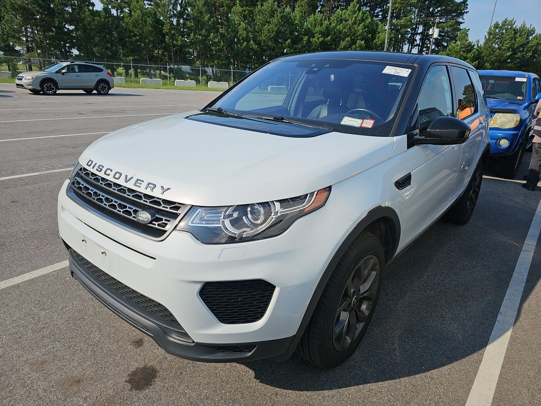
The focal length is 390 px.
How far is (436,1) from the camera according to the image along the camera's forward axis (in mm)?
70688

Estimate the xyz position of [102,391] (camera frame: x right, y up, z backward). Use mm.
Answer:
(-889, -1000, -2076)

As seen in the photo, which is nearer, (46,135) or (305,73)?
(305,73)

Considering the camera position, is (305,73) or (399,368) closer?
(399,368)

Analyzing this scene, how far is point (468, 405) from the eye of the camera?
2.11 m

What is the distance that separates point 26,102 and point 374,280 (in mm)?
15876

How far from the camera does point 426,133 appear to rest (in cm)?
265

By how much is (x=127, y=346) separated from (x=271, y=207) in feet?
4.61

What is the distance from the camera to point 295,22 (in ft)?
167

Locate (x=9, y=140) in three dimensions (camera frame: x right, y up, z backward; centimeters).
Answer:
(-510, 123, -767)

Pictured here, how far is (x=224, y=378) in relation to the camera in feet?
7.27

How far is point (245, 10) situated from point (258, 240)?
66139 mm

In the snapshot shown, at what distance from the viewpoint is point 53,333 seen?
2486 millimetres

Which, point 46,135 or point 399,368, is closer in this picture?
point 399,368

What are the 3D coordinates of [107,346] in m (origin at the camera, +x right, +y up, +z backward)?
(-1.01, -0.88, -2.41)

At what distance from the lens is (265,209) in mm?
1769

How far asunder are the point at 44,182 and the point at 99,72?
17032 mm

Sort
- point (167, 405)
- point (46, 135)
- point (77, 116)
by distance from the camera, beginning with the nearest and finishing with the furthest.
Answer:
point (167, 405) → point (46, 135) → point (77, 116)

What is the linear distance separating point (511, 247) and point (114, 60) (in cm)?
5439

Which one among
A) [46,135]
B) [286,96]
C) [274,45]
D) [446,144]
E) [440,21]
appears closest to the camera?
[446,144]

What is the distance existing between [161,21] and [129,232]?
175 feet

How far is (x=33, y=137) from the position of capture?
8047 mm

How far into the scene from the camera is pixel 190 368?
2279 millimetres
